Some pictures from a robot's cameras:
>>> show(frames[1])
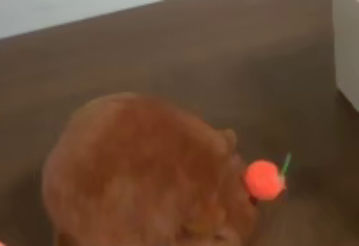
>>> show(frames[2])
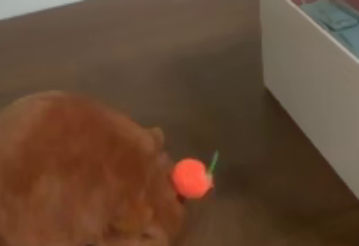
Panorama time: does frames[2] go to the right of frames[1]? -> yes
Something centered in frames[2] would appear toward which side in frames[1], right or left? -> right
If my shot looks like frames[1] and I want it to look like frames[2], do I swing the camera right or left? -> right
